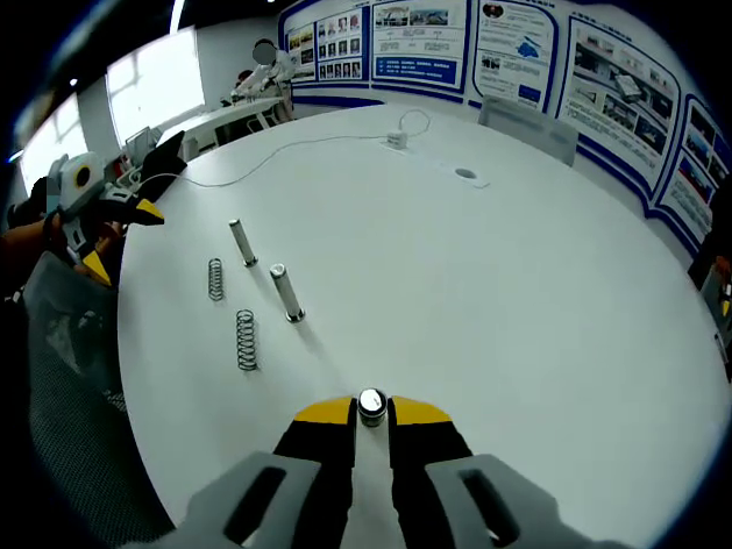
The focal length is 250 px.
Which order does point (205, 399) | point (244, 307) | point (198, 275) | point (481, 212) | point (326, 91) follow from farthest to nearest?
point (326, 91), point (481, 212), point (198, 275), point (244, 307), point (205, 399)

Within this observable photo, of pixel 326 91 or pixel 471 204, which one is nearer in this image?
pixel 471 204

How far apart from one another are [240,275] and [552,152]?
42.60 inches

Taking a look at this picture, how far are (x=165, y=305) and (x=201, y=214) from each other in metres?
0.18

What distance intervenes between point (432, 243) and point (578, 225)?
32.6 cm

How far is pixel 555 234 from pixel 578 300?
131mm

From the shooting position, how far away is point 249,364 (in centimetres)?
17.3

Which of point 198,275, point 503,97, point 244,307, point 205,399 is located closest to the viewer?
point 205,399

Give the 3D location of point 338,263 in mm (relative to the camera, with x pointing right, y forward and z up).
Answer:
(-28, 248, 11)

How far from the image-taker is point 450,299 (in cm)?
21.6

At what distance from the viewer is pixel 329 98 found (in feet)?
9.26

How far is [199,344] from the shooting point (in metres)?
0.18

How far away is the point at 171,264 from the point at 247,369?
0.21 m

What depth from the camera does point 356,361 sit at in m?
0.18

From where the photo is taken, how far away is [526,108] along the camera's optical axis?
25.58 inches

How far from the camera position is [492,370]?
0.549ft

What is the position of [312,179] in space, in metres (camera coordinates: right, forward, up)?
(-0.088, 0.378, 0.156)

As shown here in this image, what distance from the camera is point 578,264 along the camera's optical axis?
0.25m

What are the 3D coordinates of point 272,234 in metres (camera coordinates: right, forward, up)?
(-0.113, 0.283, 0.049)

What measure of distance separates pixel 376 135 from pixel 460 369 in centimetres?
57.5

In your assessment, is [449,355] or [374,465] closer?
[374,465]

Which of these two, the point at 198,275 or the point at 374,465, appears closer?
the point at 374,465

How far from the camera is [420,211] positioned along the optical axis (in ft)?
1.02
